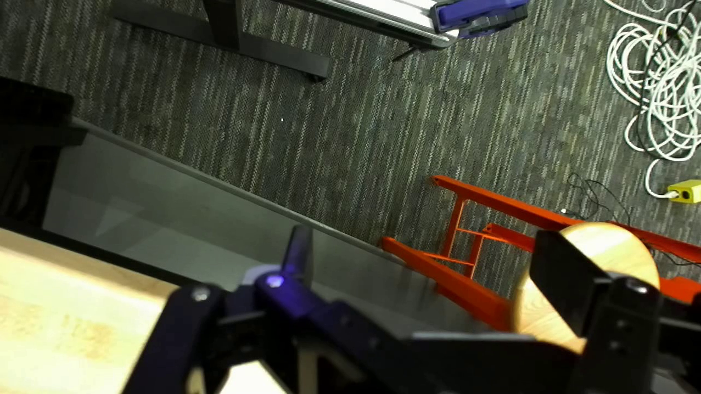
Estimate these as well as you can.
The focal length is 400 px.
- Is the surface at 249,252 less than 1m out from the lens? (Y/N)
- N
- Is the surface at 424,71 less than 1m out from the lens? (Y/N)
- N
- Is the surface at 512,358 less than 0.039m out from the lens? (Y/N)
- N
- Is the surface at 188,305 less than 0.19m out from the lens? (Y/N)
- Y
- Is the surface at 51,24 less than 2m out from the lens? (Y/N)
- Y
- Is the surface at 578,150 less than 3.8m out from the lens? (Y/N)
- Y
